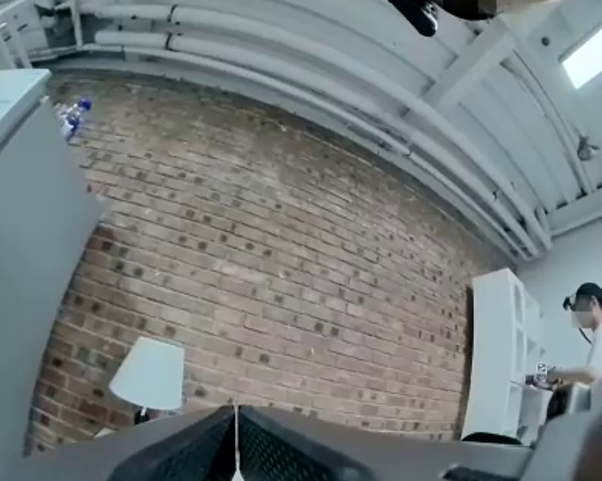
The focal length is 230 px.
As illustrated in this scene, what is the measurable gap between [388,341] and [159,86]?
1.834 metres

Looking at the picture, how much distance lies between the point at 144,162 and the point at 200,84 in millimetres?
714

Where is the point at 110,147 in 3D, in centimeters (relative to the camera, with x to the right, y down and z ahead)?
(-83.0, -48.8, 83.2)

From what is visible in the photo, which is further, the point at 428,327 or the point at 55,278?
the point at 428,327

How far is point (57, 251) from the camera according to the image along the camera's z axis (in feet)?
1.385

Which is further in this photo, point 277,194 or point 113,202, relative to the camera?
point 277,194

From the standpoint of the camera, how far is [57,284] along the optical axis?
43.6 centimetres

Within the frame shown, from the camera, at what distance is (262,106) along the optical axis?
133.2 centimetres

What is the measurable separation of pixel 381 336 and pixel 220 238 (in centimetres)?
82.9

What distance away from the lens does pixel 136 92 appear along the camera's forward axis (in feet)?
3.399

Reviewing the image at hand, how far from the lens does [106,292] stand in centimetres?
59.8

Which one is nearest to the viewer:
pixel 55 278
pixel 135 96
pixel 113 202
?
pixel 55 278

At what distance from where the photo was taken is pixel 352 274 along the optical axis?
42.36 inches

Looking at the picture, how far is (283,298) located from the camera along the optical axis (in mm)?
882

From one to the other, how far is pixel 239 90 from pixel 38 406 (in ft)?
6.076

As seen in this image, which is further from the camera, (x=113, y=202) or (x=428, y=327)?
(x=428, y=327)

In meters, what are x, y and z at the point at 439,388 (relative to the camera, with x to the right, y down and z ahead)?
(0.804, 0.740, 1.074)

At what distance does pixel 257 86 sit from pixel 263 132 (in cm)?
38.6

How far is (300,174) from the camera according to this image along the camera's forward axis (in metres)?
1.191

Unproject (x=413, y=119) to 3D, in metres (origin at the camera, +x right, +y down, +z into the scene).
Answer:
(0.746, -0.786, 1.484)

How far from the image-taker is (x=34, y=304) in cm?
33.6

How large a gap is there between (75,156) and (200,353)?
1064 mm

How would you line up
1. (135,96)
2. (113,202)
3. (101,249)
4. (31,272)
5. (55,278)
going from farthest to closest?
(135,96) → (113,202) → (101,249) → (55,278) → (31,272)
